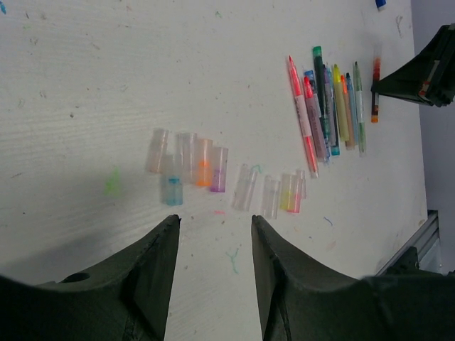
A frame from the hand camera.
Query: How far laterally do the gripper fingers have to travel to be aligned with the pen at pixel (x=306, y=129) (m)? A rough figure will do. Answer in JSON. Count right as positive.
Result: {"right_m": 0.10}
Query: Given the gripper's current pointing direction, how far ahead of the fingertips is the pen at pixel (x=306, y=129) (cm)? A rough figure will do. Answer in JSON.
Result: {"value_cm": 17}
